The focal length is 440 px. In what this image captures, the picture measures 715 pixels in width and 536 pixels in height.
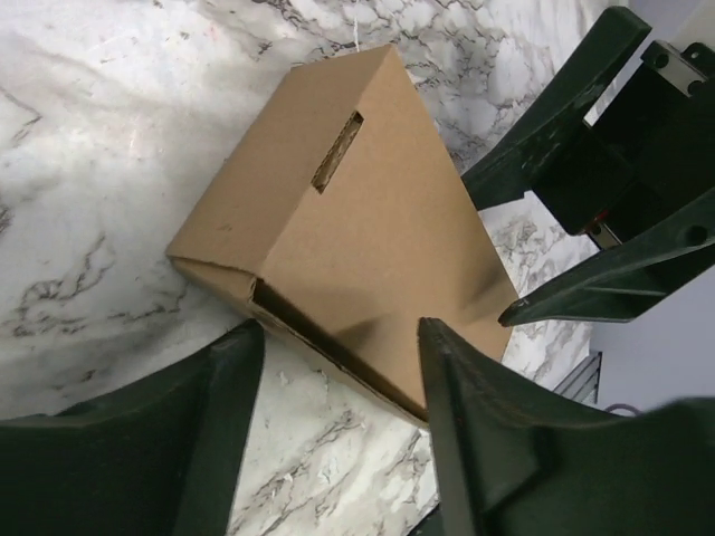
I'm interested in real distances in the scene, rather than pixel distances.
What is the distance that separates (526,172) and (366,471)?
7.57 inches

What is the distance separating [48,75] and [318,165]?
0.249 feet

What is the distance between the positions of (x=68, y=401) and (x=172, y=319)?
0.038 m

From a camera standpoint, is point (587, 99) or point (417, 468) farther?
point (417, 468)

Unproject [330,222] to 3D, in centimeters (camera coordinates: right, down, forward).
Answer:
(-0.9, -1.5, 13.0)

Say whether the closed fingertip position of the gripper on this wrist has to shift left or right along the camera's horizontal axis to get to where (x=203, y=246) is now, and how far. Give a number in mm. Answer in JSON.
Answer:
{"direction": "left", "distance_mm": 41}

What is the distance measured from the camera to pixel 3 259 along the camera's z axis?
11.4 cm

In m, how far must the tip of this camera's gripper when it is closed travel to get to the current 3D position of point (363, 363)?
0.014

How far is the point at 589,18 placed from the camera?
18.59 inches

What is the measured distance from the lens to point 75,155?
4.86 inches

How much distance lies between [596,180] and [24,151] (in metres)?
0.241

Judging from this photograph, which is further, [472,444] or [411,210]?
[411,210]

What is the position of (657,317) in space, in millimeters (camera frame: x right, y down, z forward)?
(450, 67, 660)

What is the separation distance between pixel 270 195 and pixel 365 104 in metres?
0.042

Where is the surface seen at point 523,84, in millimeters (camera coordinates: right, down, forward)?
(133, -156, 357)

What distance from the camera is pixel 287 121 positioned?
5.94 inches

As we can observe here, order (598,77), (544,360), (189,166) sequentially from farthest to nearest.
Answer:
1. (544,360)
2. (598,77)
3. (189,166)

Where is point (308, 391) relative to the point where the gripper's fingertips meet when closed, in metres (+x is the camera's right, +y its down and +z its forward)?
(-0.018, 0.038, 0.061)

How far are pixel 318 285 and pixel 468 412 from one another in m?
0.060

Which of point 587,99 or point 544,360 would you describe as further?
point 544,360

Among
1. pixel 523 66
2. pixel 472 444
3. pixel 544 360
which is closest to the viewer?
pixel 472 444

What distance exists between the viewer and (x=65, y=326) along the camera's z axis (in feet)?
0.417

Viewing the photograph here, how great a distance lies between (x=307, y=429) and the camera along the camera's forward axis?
21.2 centimetres

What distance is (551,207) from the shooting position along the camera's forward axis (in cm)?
25.6

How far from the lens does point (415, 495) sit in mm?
306

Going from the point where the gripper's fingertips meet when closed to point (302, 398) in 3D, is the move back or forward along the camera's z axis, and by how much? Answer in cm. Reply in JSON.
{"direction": "forward", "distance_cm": 5.8}

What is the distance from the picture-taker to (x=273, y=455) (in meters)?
0.197
